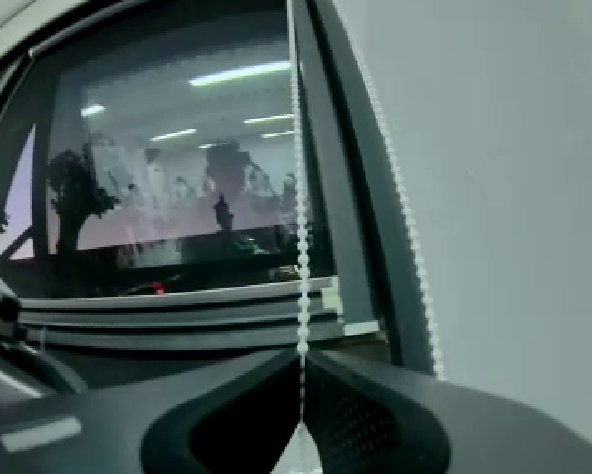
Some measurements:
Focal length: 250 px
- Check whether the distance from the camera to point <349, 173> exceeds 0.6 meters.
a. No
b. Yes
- a.
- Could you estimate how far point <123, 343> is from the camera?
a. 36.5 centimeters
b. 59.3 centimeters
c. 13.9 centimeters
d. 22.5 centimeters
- d.
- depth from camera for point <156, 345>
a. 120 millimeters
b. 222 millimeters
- b.
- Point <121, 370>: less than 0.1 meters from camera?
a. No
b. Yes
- a.
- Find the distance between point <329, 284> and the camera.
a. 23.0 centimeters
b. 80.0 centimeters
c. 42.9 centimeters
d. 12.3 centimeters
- a.
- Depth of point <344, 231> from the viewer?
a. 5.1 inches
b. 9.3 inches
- b.
